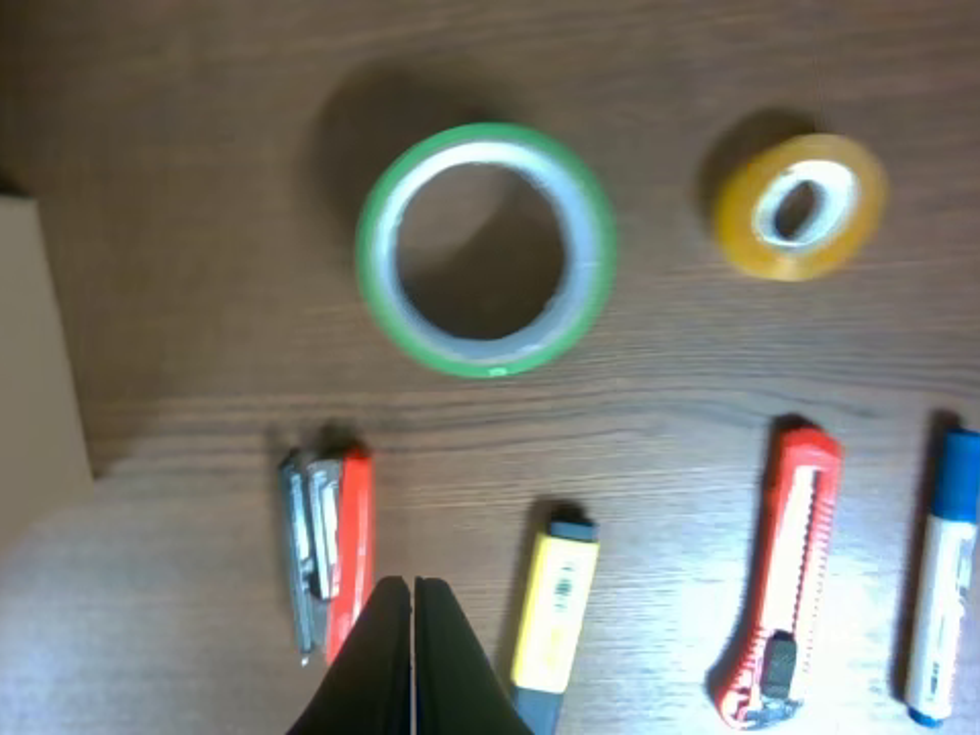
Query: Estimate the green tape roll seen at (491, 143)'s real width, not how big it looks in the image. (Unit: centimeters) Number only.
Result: 9.1
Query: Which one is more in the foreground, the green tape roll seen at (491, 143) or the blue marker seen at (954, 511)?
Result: green tape roll
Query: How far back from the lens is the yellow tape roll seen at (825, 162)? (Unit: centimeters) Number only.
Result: 25.3
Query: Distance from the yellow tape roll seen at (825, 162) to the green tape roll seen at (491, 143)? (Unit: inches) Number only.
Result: 5.3
